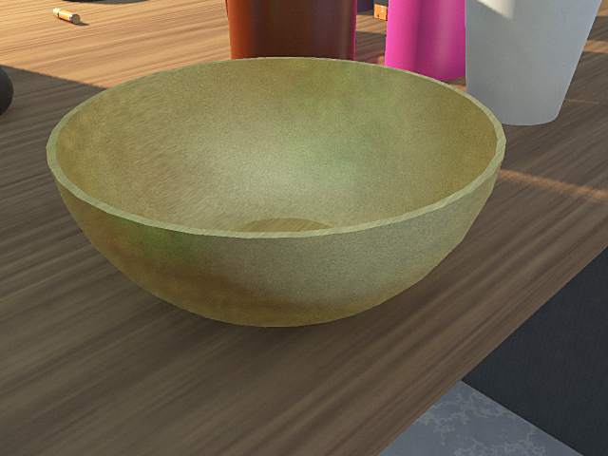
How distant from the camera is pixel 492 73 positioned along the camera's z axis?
407mm

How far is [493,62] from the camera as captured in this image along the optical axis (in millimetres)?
402

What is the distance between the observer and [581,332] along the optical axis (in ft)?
3.81

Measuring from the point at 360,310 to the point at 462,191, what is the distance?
0.06 m

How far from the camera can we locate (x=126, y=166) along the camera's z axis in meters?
0.28

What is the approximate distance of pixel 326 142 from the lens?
0.32 metres

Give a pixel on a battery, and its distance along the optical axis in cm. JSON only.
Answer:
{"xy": [66, 15], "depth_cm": 66.6}

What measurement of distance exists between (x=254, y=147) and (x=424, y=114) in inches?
3.52

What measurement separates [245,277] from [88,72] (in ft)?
1.33

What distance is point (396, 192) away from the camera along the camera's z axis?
297 millimetres

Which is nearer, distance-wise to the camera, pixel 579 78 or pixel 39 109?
pixel 39 109

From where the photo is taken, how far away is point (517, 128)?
41.5 cm

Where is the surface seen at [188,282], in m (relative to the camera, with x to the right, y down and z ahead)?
(-0.035, 0.017, 0.190)

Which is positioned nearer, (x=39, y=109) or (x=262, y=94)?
(x=262, y=94)

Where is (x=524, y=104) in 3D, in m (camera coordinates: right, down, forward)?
(0.146, -0.082, 0.410)

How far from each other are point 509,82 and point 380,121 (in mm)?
140

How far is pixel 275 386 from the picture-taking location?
0.22m

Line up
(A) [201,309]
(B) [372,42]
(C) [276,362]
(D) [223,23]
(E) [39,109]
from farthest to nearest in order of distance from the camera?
(D) [223,23] → (B) [372,42] → (E) [39,109] → (C) [276,362] → (A) [201,309]
